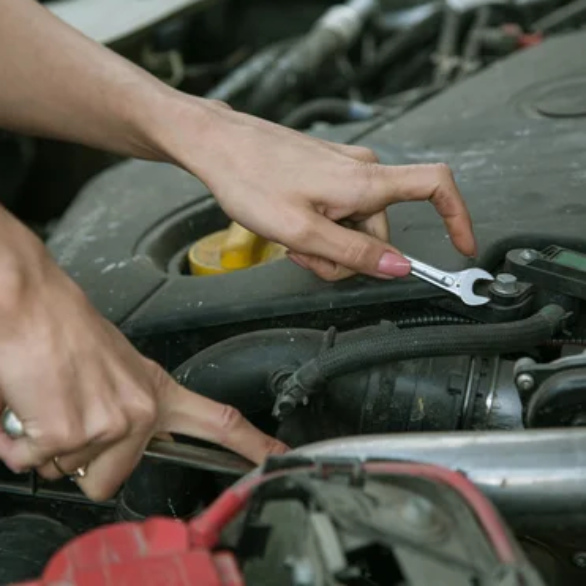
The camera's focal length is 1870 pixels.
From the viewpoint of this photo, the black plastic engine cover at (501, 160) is 5 ft away.
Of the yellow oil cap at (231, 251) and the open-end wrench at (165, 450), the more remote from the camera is the yellow oil cap.
